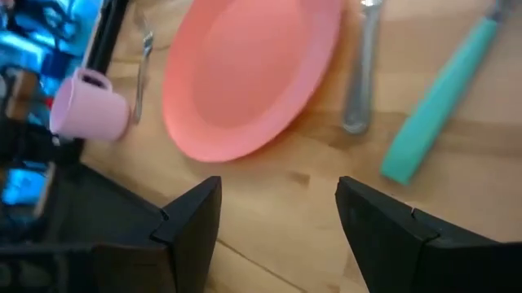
Ignoring left-right and up-down, how far ahead of the fingers along the approach axis is the plate located at [254, 73]? A rough figure will do.
Answer: 198 mm.
sideways offset the plate located at [254, 73] vs gripper
A rough figure will do.
Answer: Left by 17 mm.
How should the TCP move vertically in its camera image, up or down, to point straight at the plate located at [254, 73]?
Answer: Up.
